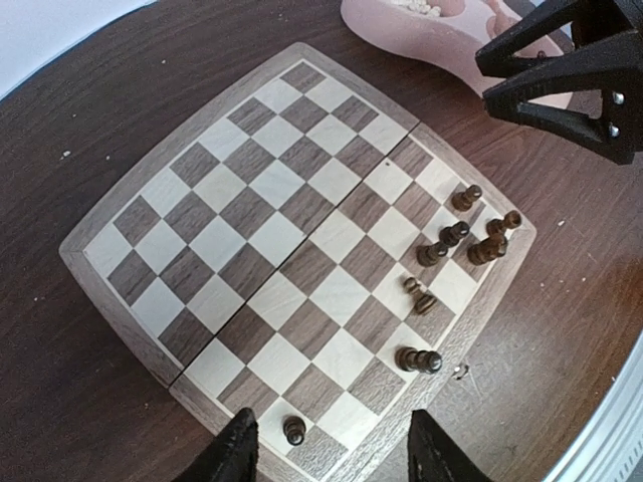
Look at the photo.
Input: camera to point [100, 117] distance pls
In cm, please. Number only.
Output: 26.8
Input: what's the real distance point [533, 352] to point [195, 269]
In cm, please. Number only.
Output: 29.0
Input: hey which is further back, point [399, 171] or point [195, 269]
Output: point [399, 171]
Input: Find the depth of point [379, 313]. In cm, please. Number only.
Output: 22.7
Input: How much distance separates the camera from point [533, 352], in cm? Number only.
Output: 25.8
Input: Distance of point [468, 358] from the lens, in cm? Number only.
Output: 25.1
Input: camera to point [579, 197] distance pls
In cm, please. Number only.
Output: 31.2
